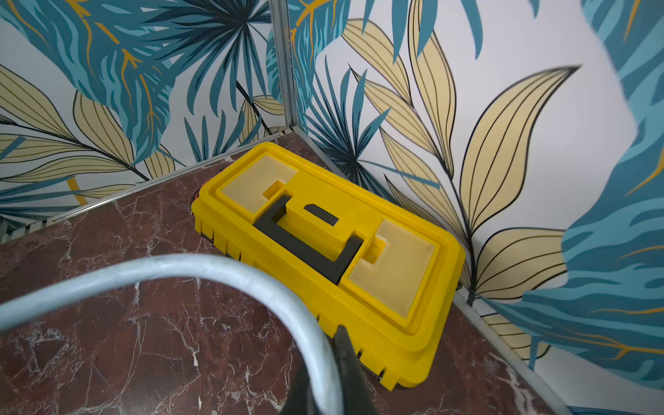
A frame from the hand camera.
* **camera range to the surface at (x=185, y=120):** 61 centimeters
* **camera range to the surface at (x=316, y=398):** 6 centimeters
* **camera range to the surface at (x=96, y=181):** 58 centimeters
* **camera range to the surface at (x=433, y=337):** 23 centimeters
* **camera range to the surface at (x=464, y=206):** 37 centimeters
